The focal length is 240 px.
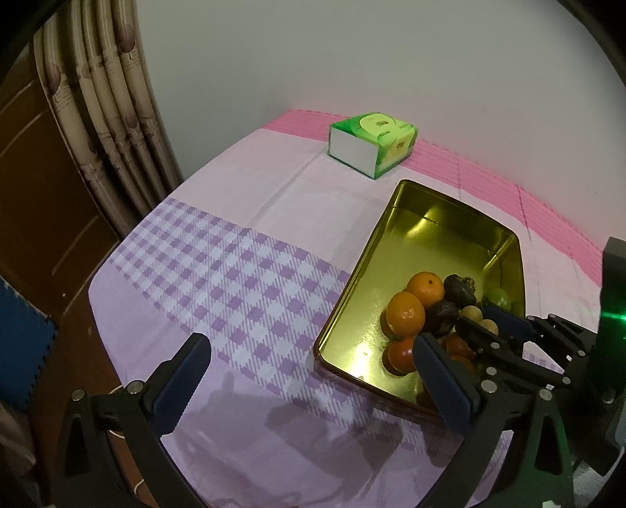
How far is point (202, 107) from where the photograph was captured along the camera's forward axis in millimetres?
630

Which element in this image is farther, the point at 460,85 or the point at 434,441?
the point at 460,85

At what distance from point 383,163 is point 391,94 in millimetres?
227

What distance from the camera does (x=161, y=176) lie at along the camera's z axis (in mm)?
922

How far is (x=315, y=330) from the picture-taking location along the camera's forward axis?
21.2 centimetres

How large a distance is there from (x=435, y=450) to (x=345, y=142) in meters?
0.402

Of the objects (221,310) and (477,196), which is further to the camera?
(477,196)

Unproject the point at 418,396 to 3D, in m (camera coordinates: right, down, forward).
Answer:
(0.093, 0.114, 0.174)

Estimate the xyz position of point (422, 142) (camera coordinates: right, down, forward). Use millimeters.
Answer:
(238, -264, 428)

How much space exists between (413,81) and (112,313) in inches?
24.82

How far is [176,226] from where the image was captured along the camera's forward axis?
11.29 inches

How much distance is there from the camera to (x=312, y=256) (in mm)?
256

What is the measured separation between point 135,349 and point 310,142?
0.420m

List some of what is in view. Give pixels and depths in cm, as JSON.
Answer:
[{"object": "tray", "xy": [352, 281], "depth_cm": 18.8}, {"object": "tablecloth", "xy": [242, 274], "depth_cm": 24.3}]

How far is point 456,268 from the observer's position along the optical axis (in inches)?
9.77

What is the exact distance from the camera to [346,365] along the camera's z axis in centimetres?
19.3

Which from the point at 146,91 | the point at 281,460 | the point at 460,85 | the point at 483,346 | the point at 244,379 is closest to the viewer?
the point at 483,346

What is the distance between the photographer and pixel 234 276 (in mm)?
243
